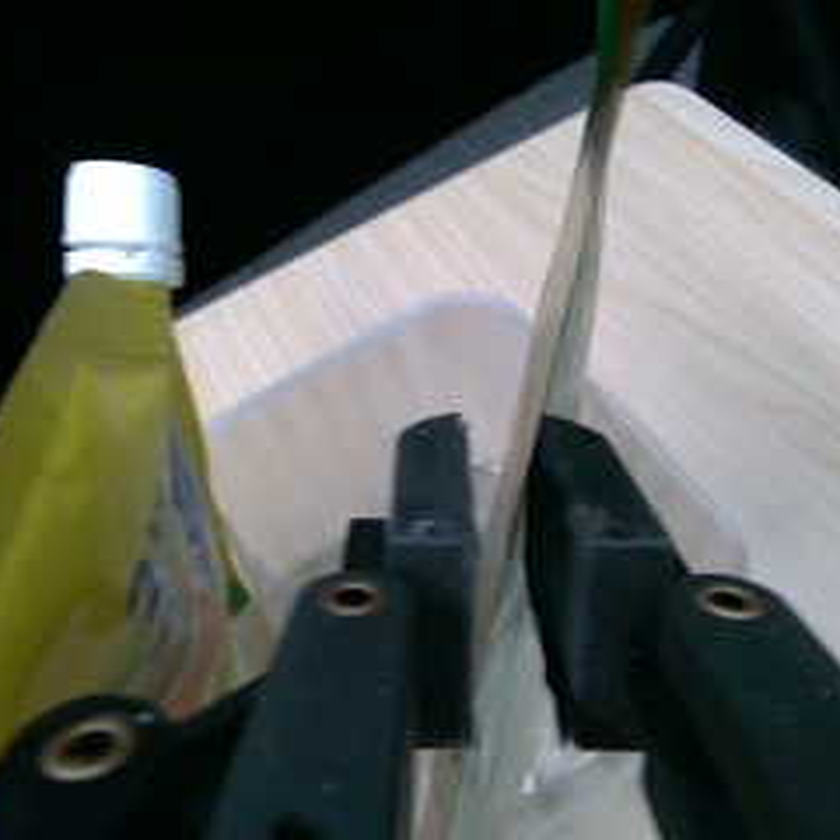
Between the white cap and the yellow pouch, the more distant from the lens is the white cap.
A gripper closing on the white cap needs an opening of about 0.020 metres.
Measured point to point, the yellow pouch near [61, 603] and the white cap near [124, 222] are 0.079 metres apart.
